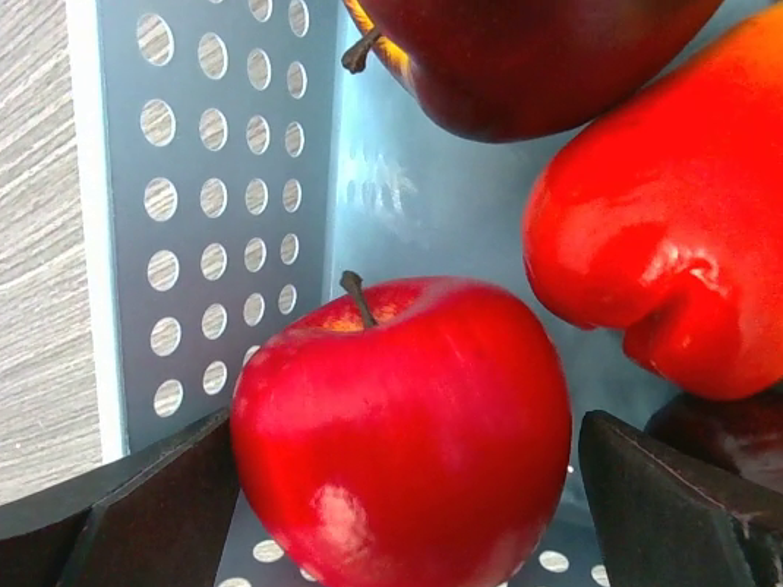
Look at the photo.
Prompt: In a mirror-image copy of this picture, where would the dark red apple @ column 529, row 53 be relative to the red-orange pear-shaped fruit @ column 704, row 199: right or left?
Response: right

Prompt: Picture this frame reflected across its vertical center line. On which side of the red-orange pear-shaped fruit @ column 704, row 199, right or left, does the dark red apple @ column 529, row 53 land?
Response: right

